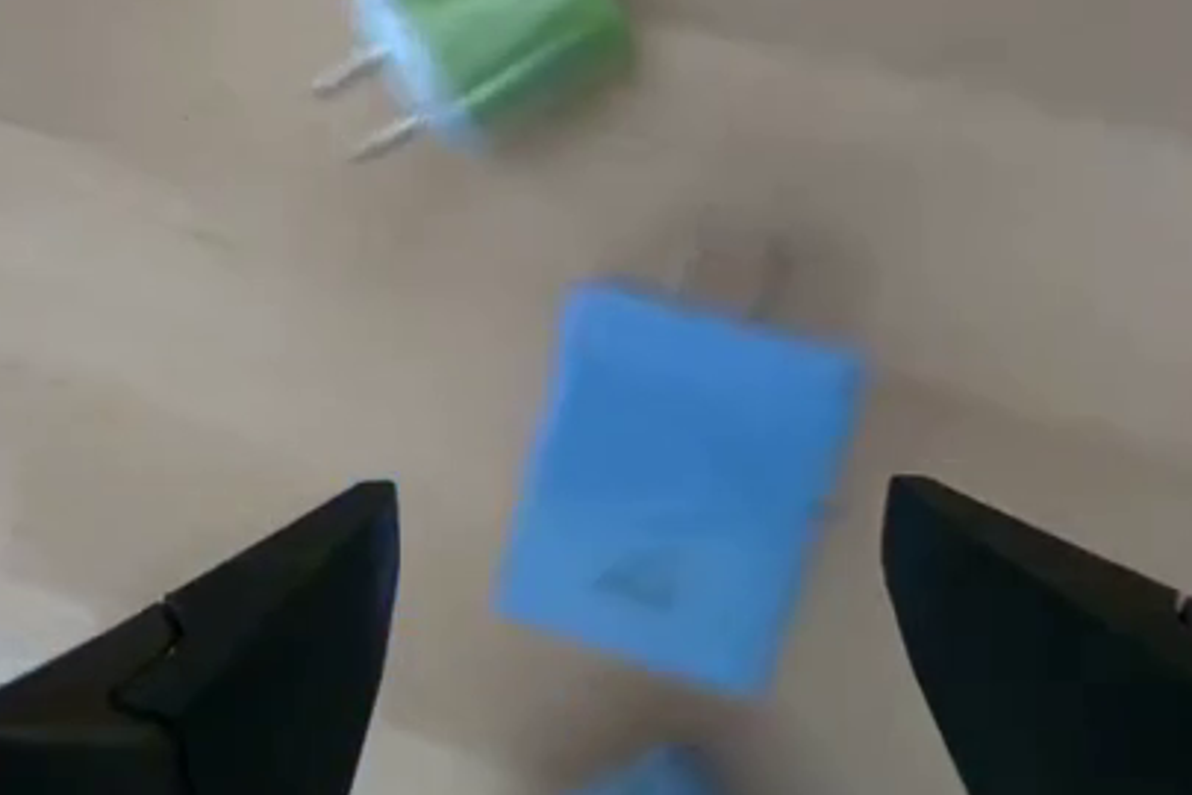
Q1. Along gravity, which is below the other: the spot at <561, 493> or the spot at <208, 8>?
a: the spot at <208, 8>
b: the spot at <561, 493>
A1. a

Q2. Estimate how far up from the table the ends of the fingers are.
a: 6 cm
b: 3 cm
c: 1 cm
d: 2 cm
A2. a

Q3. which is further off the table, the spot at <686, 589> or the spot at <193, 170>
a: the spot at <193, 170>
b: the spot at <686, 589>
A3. b

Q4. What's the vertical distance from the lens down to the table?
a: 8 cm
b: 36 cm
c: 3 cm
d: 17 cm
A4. d

